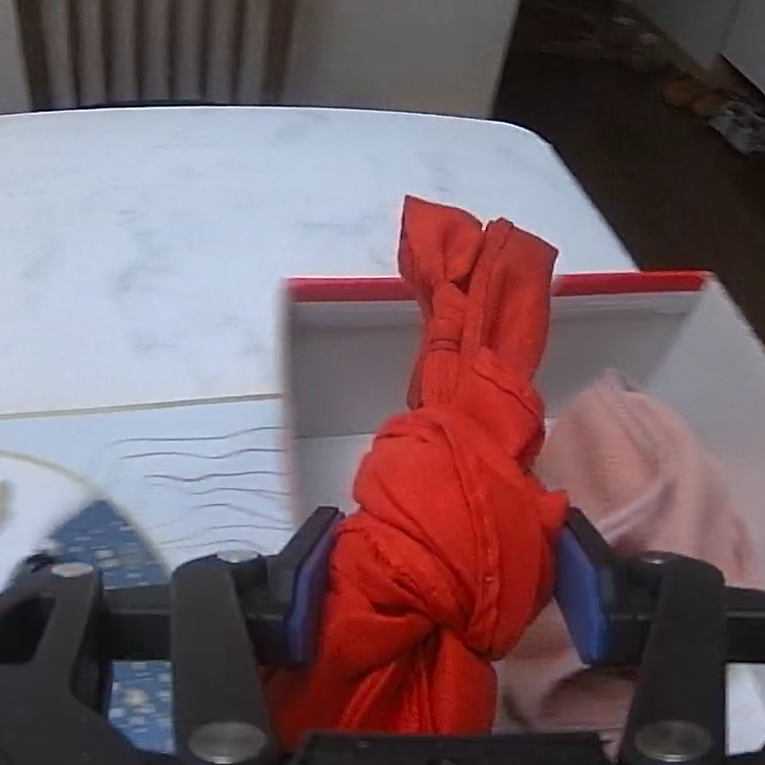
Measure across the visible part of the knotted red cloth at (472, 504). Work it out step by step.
Actual size ~ 3.4 cm
Endpoints: (358, 472), (558, 529)
Apparent size = sqrt((558 - 358)**2 + (529 - 472)**2) = 208 px
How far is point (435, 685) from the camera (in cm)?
11.4
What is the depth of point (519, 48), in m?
2.48
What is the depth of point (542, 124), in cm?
213.9
